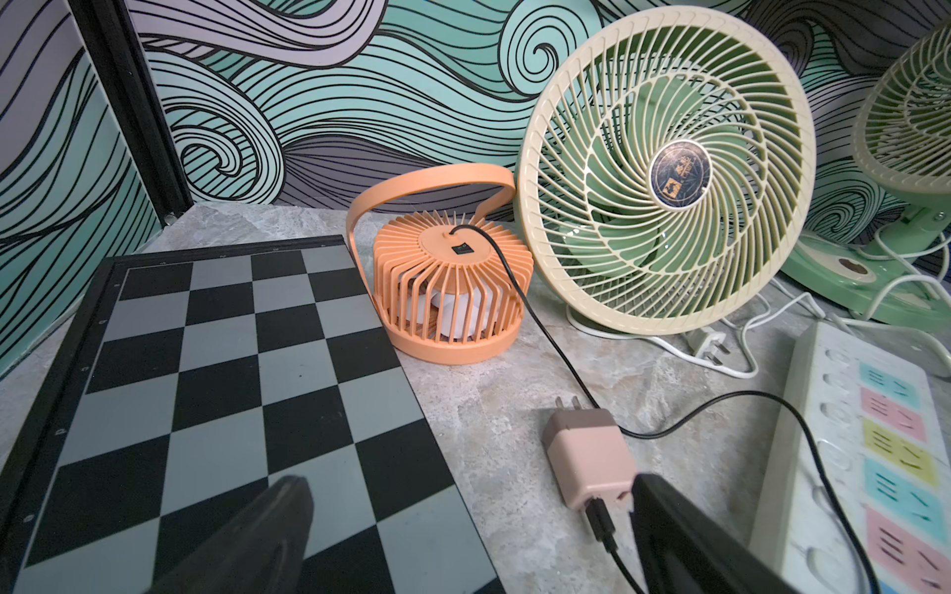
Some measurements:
Given the gripper's current pointing direction, how far ahead of the fingertips is the small orange fan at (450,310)? Report lengths in meters. Digits only. 0.14
Along the gripper's pointing direction, would the power strip lie beyond a 0.19 m advance? True or false? false
does the gripper's pointing line pass within 0.04 m of the small orange fan
True or false? true
Which way should the end effector shift to line up with the power strip, left or right? right
